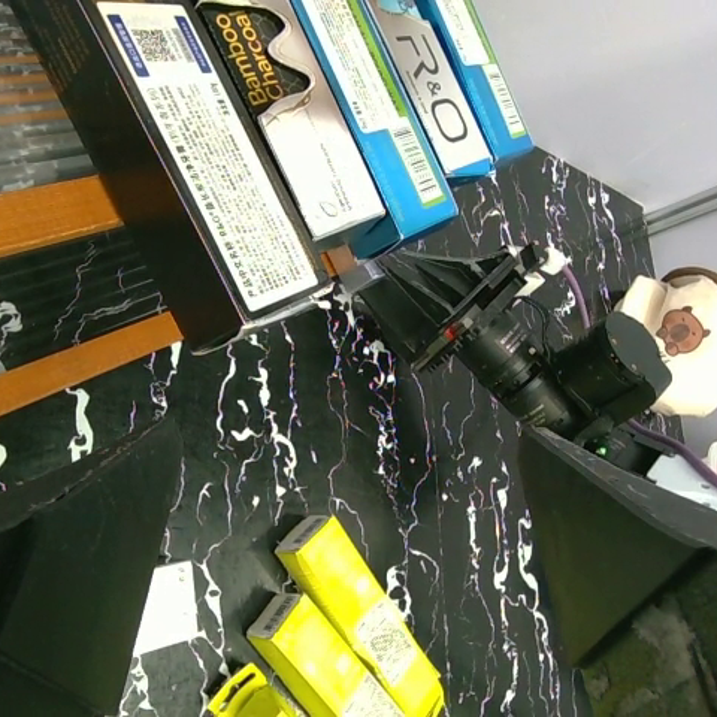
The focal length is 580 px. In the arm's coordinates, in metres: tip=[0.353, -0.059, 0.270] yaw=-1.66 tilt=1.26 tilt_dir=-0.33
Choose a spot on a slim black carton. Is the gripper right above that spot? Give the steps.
Slim black carton: at (150, 96)
Spot straight below the gripper: (91, 501)
Error right in the picture ≈ -0.047 m (measured parallel to the ground, though from here the point appears right of the landing spot)
Error up in the picture ≈ 0.125 m
Picture right, in the arm's axes = (cos(yaw), sin(yaw)) = (cos(-1.66), sin(-1.66)) = (-0.089, -0.996)
Picture up, in the arm's axes = (-sin(yaw), cos(yaw)) = (0.996, -0.089)
Move = error right * picture right + error up * picture up = -0.047 * (-0.089, -0.996) + 0.125 * (0.996, -0.089) = (0.129, 0.036) m
Goal = tip + move = (0.353, -0.059) + (0.129, 0.036) = (0.482, -0.023) m
Distance to move = sqrt(0.129^2 + 0.036^2) = 0.134 m
Lined up (within 0.02 m)? 0.134 >= 0.02, so no
